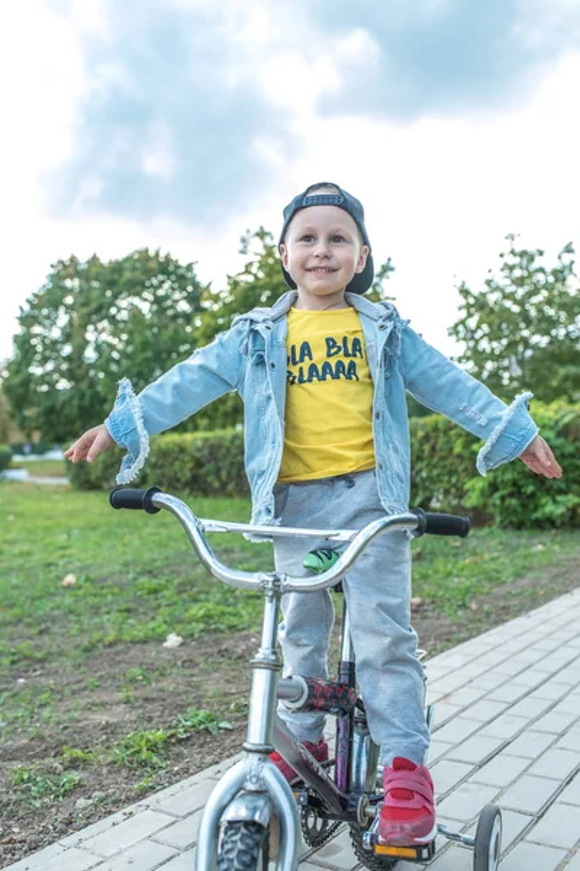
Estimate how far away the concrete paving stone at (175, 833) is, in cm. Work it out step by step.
Opposite edges: (153, 838), (201, 811)
True size ≈ 17.2 cm
Size in the image = sqrt((201 - 153)^2 + (838 - 811)^2) = 55 px
Focal length ≈ 900 px
Depth = focal length * true size / size in the image = 900 * 17.2 / 55 = 281.5 cm
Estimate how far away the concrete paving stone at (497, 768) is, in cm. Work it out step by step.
Opposite edges: (471, 781), (529, 760)
True size ≈ 22.9 cm
Size in the image = sqrt((529 - 471)^2 + (781 - 760)^2) = 62 px
Depth = focal length * true size / size in the image = 900 * 22.9 / 62 = 332.4 cm
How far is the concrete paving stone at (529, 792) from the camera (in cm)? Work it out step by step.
Opposite edges: (498, 804), (561, 780)
True size ≈ 23.4 cm
Size in the image = sqrt((561 - 498)^2 + (804 - 780)^2) = 67 px
Depth = focal length * true size / size in the image = 900 * 23.4 / 67 = 314.3 cm
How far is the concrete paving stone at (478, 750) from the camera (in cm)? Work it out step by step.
Opposite edges: (447, 757), (503, 739)
True size ≈ 23.2 cm
Size in the image = sqrt((503 - 447)^2 + (757 - 739)^2) = 59 px
Depth = focal length * true size / size in the image = 900 * 23.2 / 59 = 353.9 cm
